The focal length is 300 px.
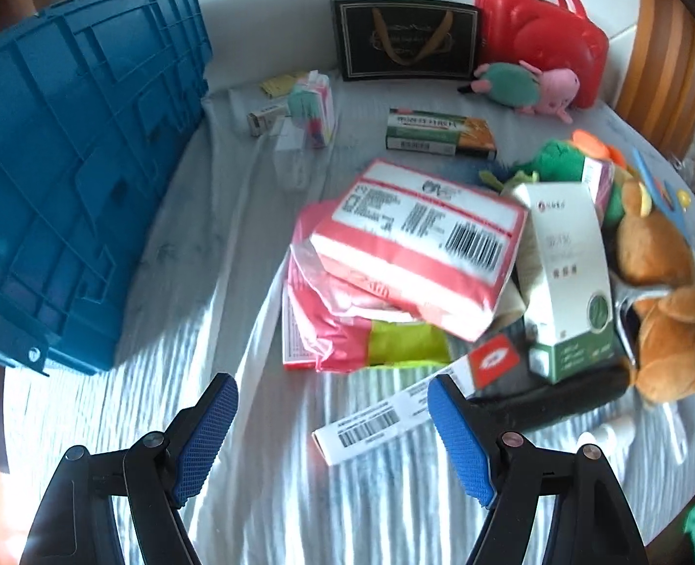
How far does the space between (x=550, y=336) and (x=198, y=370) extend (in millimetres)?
271

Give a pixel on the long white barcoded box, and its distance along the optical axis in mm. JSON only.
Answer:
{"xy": [373, 422], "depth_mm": 199}

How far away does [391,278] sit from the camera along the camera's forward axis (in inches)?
6.80

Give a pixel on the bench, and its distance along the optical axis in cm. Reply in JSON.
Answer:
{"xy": [251, 515], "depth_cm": 16.4}

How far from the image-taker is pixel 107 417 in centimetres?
20.2

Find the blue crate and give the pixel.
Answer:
(55, 177)

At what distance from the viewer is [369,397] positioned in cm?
20.9

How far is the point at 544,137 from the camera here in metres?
0.38

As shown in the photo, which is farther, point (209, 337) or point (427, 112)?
point (427, 112)

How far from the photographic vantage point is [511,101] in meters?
0.40

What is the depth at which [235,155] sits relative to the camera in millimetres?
374

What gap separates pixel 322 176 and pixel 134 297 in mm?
253

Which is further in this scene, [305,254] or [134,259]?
[134,259]

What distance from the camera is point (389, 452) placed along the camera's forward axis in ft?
0.61

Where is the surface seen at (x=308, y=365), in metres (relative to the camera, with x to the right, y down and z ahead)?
(-0.028, 0.061, 0.216)

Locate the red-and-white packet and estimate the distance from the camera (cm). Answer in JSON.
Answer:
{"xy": [417, 245], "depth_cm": 16.7}

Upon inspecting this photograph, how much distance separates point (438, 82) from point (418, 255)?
20.18 inches

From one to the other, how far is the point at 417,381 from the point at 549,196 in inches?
6.67

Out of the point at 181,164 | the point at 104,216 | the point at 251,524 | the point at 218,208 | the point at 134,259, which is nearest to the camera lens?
the point at 251,524

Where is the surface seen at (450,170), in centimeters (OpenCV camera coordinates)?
(12.4, -13.3, 32.9)

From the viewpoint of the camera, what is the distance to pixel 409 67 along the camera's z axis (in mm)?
470
